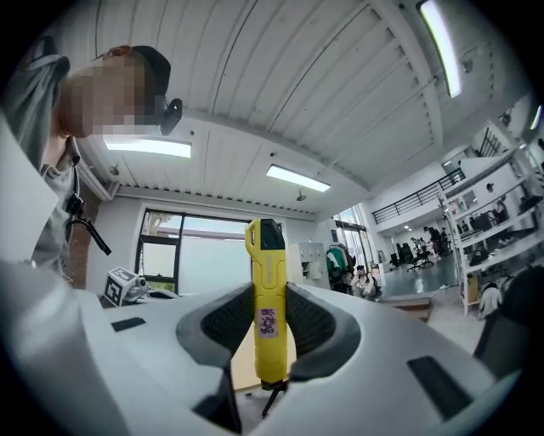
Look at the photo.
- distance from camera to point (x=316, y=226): 428.0 cm
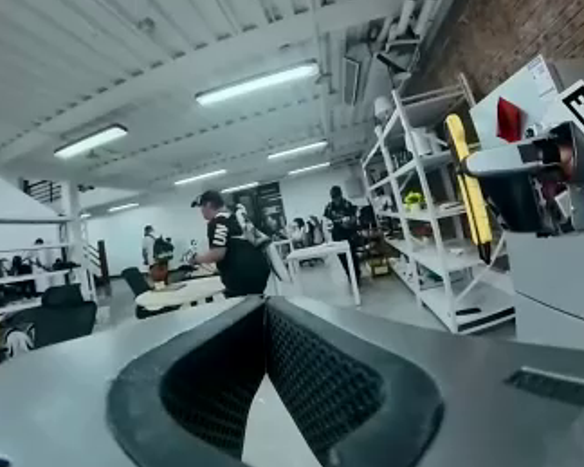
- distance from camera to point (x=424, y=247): 299.2 cm
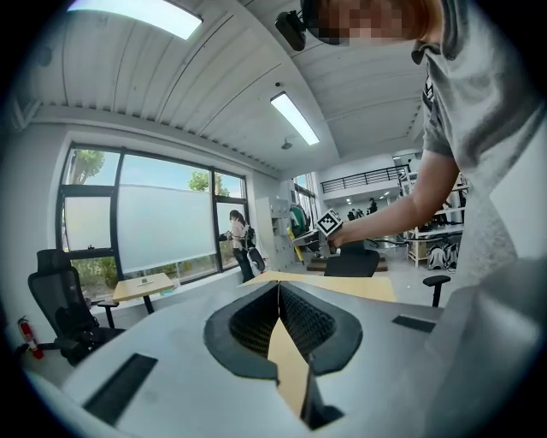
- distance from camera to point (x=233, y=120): 174.2 cm
